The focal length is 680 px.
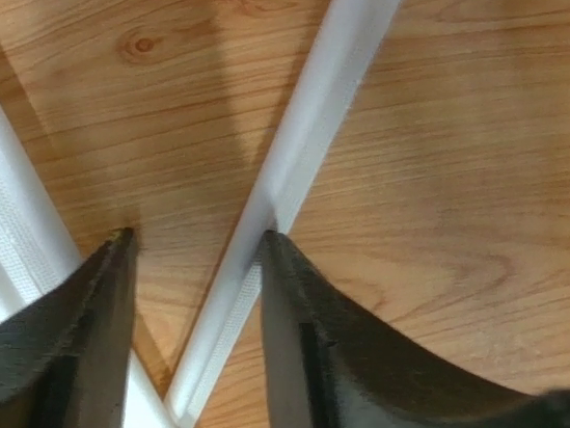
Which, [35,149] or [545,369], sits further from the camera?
[545,369]

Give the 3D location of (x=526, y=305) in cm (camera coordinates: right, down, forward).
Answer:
(5.6, 2.1, 16.8)

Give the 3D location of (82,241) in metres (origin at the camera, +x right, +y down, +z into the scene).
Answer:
(-0.046, 0.006, 0.149)

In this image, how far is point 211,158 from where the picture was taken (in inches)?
5.49

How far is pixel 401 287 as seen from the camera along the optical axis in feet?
0.533

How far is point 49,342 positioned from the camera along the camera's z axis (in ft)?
0.273

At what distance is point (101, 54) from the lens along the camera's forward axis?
12.5 centimetres

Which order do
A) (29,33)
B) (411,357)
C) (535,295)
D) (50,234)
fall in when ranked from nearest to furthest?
(411,357)
(29,33)
(50,234)
(535,295)

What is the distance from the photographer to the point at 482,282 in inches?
6.42

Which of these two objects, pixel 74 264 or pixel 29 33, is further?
pixel 74 264

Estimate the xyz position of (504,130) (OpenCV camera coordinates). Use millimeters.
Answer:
(43, -17, 141)

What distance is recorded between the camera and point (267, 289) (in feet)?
0.432

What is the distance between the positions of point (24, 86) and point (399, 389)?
0.094 metres

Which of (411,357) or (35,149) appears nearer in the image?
(411,357)

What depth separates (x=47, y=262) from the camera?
14.6 cm

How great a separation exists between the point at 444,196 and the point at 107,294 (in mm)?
78

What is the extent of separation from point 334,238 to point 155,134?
46mm

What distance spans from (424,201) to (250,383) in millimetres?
66

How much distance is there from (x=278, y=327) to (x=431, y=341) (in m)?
0.088

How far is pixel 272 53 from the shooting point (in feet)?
0.419

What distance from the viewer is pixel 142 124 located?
0.134 metres

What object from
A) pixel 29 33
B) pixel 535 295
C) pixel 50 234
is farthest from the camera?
pixel 535 295

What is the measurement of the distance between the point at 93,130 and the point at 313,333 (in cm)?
6.9
